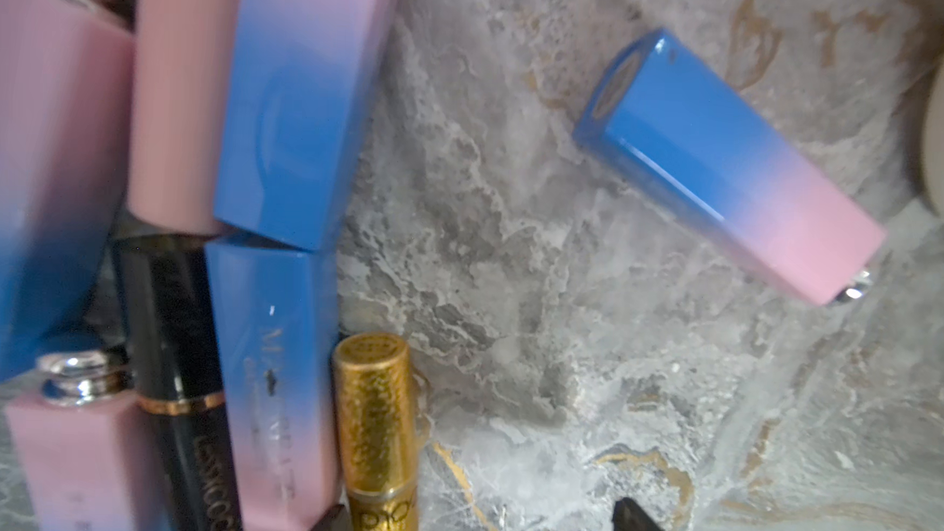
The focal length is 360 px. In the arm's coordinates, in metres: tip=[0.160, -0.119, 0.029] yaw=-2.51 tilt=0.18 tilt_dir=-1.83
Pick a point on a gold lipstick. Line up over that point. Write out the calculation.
Gold lipstick: at (378, 456)
Where the gripper would land: (474, 464)
Gap right in the picture ≈ -0.024 m
Gap up in the picture ≈ 0.023 m
Picture right, in the arm's axes = (cos(yaw), sin(yaw)) = (cos(-2.51), sin(-2.51)) = (-0.807, -0.590)
Picture up, in the arm's axes = (-sin(yaw), cos(yaw)) = (0.590, -0.807)
Move = gap right × picture right + gap up × picture up = -0.024 × (-0.807, -0.590) + 0.023 × (0.590, -0.807) = (0.033, -0.004) m
Target = tip + move = (0.160, -0.119) + (0.033, -0.004) = (0.193, -0.123) m
Distance to move = √(0.033² + (-0.004)²) = 0.033 m
Lined up before the move (within 0.02 m)? 0.033 ≥ 0.02, so no
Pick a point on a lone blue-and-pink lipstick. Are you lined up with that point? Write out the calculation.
Lone blue-and-pink lipstick: at (725, 164)
Where the gripper would land: (474, 464)
Gap right in the picture ≈ 0.048 m
Gap up in the picture ≈ 0.080 m
Picture right, in the arm's axes = (cos(yaw), sin(yaw)) = (cos(-2.51), sin(-2.51)) = (-0.807, -0.590)
Picture up, in the arm's axes = (-sin(yaw), cos(yaw)) = (0.590, -0.807)
Move = gap right × picture right + gap up × picture up = 0.048 × (-0.807, -0.590) + 0.080 × (0.590, -0.807) = (0.008, -0.093) m
Target = tip + move = (0.160, -0.119) + (0.008, -0.093) = (0.168, -0.212) m
Distance to move = √(0.008² + (-0.093)²) = 0.093 m
Lined up (within 0.02 m)? 0.093 ≥ 0.02, so no
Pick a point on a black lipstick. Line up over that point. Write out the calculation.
Black lipstick: at (187, 427)
Where the gripper would land: (474, 464)
Gap right in the picture ≈ -0.064 m
Gap up in the picture ≈ 0.032 m
Picture right, in the arm's axes = (cos(yaw), sin(yaw)) = (cos(-2.51), sin(-2.51)) = (-0.807, -0.590)
Picture up, in the arm's axes = (-sin(yaw), cos(yaw)) = (0.590, -0.807)
Move = gap right × picture right + gap up × picture up = -0.064 × (-0.807, -0.590) + 0.032 × (0.590, -0.807) = (0.071, 0.012) m
Target = tip + move = (0.160, -0.119) + (0.071, 0.012) = (0.231, -0.107) m
Distance to move = √(0.071² + 0.012²) = 0.072 m
Lined up before the move (within 0.02 m)? 0.072 ≥ 0.02, so no
